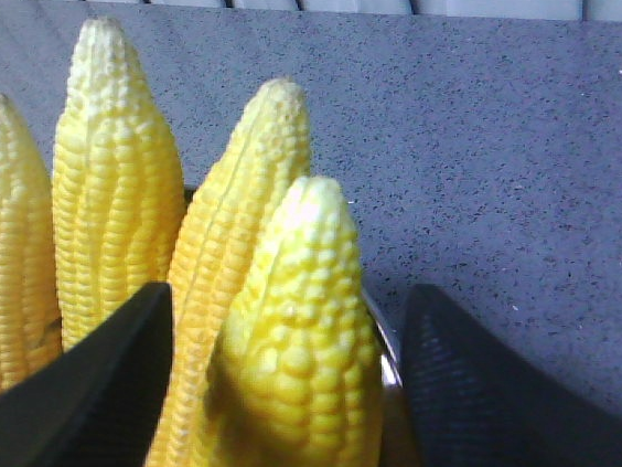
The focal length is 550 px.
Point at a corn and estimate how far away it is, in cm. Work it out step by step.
Pixel: (119, 187)
Edges: (53, 183), (182, 183)
Apparent size = 182 − 53 = 129 px
Physical size ≈ 4.1 cm
Depth = focal length × physical size ÷ apparent size = 550 × 4.1 ÷ 129 = 17.5 cm
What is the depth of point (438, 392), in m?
0.108
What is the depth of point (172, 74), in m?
0.547
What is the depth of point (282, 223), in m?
0.116
